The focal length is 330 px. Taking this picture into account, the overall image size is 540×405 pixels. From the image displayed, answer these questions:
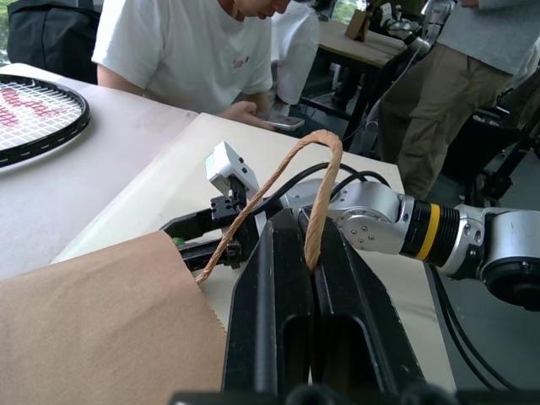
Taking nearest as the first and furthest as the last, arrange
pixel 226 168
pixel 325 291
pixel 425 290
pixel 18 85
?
pixel 325 291
pixel 226 168
pixel 425 290
pixel 18 85

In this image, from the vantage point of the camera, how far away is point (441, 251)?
28.0cm

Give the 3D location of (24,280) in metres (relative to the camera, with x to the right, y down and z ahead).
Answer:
(-0.149, 0.047, 0.196)

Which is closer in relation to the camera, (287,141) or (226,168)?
(226,168)

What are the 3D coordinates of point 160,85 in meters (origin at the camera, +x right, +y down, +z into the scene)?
(-0.245, -0.264, 0.738)

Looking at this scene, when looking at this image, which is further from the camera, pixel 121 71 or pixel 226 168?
pixel 121 71

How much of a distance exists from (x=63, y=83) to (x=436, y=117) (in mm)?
1171

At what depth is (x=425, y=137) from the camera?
1.263m

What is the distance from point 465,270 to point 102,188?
401mm

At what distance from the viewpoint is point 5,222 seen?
33.0 centimetres

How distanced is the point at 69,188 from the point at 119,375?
30.6 cm

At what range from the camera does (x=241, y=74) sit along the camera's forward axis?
85.8cm

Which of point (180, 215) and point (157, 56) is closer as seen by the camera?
point (180, 215)

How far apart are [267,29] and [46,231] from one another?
744mm

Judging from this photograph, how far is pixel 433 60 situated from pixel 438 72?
0.219 ft

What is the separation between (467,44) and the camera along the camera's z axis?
1.061 m

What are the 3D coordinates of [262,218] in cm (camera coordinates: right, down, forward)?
(-0.6, 1.3, 27.7)

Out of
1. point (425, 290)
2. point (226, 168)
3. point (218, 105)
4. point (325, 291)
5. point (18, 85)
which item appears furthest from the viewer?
point (218, 105)

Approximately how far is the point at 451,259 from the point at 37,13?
97.1 cm

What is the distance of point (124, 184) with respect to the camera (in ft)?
1.376

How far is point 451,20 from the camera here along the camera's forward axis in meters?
1.102

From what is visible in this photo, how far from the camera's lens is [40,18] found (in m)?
0.743

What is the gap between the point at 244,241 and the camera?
0.934 ft
